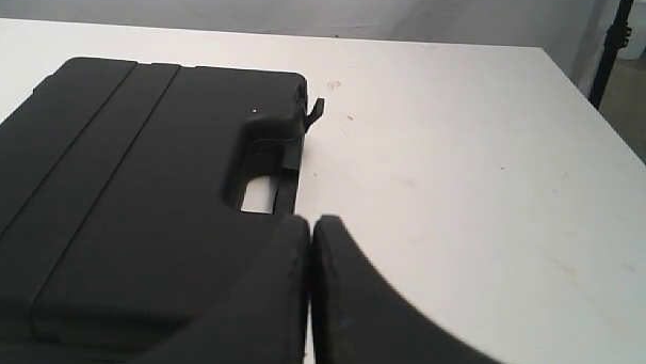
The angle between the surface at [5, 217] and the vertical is 89°.
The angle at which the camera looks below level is 38°.
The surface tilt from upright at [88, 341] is 3°.
